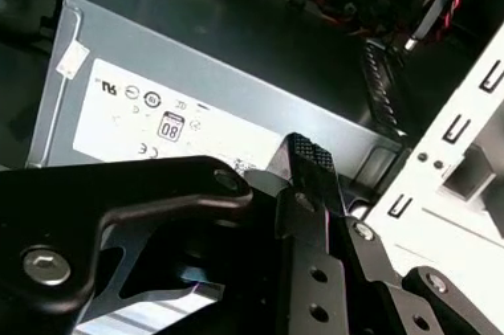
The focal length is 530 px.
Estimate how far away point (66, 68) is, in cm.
20.1
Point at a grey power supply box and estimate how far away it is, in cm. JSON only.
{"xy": [178, 61], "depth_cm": 19.8}
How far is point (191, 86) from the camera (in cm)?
20.3
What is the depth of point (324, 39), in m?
0.289
